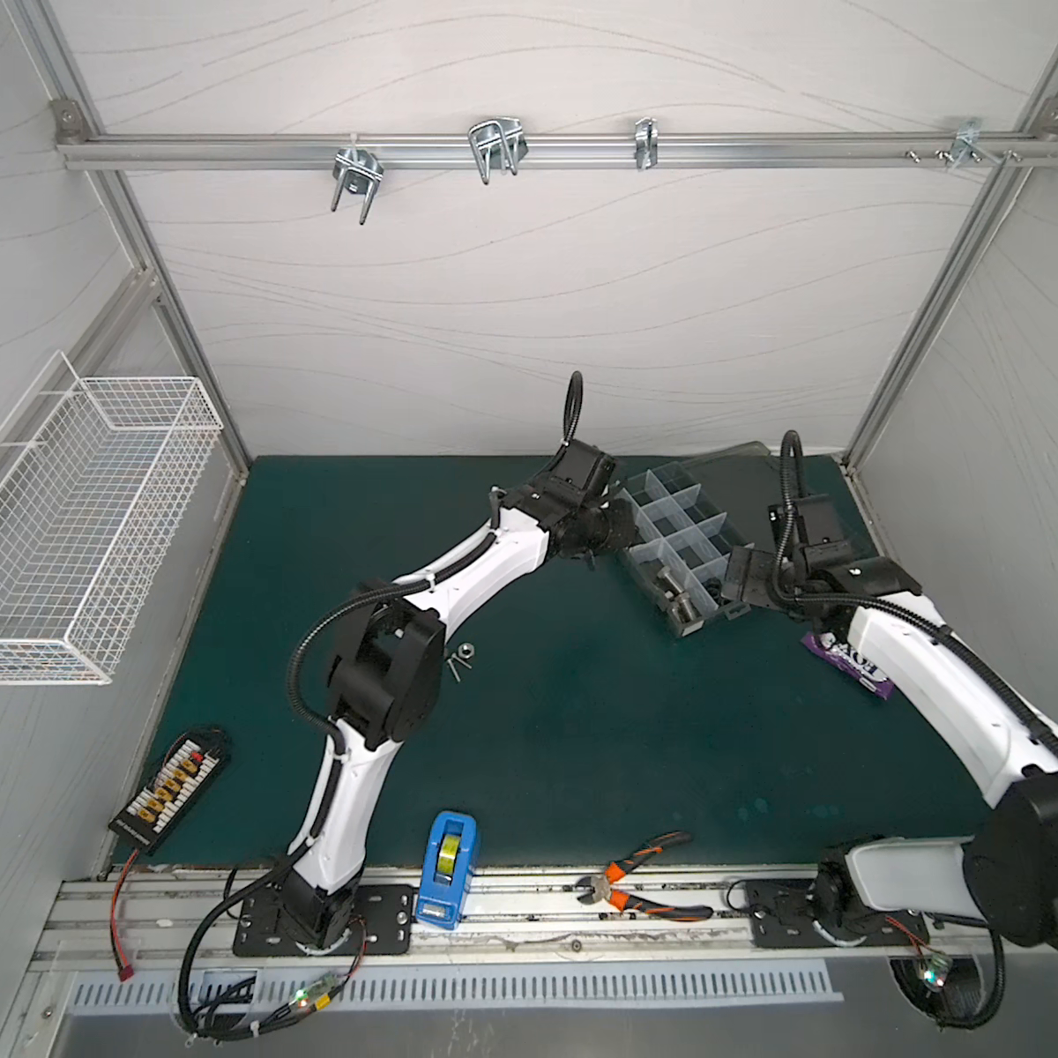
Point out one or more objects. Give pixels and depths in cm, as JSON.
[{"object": "screwdriver bit set case", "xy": [196, 755], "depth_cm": 86.2}]
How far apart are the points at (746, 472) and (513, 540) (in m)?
0.723
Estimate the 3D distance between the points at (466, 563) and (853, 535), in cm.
81.4
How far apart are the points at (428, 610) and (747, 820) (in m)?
0.552
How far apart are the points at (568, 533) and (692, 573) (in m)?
0.393
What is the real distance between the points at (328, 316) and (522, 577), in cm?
61.5
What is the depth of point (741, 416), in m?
1.218
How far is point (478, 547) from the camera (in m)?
0.621
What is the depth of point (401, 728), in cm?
55.0
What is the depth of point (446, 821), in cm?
78.1
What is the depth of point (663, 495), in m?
1.136
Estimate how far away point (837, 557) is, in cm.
65.4
